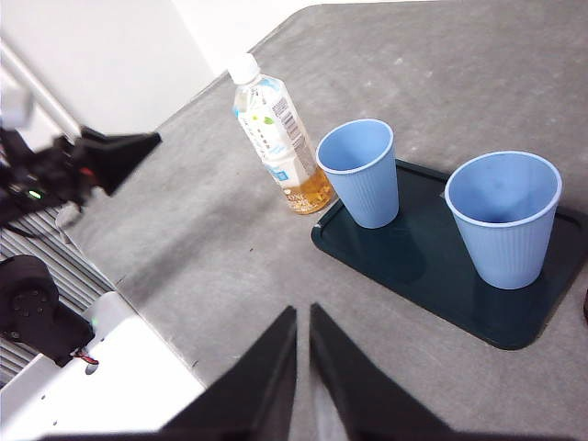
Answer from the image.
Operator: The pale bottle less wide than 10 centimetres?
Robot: Yes.
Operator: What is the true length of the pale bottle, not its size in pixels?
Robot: 20.9 centimetres.
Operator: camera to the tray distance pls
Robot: Around 43.5 centimetres.
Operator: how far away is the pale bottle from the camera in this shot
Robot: Maybe 47.9 centimetres.
